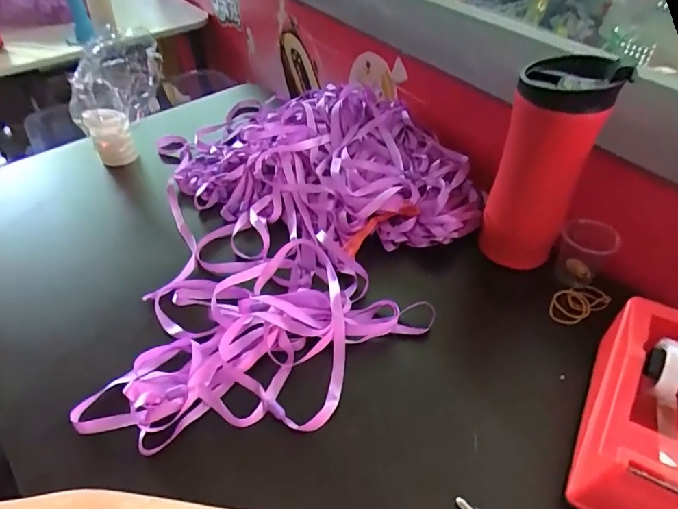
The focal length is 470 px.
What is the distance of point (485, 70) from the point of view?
0.845m

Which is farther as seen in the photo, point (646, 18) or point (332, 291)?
point (646, 18)

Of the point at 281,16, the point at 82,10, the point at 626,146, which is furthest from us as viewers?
the point at 82,10

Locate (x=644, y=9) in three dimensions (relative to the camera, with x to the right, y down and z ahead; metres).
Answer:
(0.492, -0.395, 0.755)

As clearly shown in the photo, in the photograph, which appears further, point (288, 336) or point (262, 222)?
point (262, 222)

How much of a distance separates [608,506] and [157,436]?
303mm

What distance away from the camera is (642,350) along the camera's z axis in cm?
32.5

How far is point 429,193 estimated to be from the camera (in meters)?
0.502

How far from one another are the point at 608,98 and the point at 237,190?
1.245 ft

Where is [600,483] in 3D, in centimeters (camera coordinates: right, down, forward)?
(16.0, 14.0, 28.8)

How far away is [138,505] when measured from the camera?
0.261 metres

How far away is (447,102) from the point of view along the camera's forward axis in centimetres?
72.1

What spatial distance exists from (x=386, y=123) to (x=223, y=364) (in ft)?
1.188

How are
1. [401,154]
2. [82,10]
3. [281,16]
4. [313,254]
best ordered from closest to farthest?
[313,254]
[401,154]
[281,16]
[82,10]

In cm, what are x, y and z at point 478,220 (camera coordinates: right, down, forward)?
(14.7, -3.6, 49.7)

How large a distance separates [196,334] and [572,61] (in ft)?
1.334

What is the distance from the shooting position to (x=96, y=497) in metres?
0.262

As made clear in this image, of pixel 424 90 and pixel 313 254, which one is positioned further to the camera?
pixel 424 90

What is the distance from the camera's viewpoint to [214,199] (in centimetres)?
56.0

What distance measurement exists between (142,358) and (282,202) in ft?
0.731

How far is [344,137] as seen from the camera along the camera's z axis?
56.7 centimetres

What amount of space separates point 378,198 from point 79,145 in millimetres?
415

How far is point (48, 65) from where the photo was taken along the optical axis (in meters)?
1.011
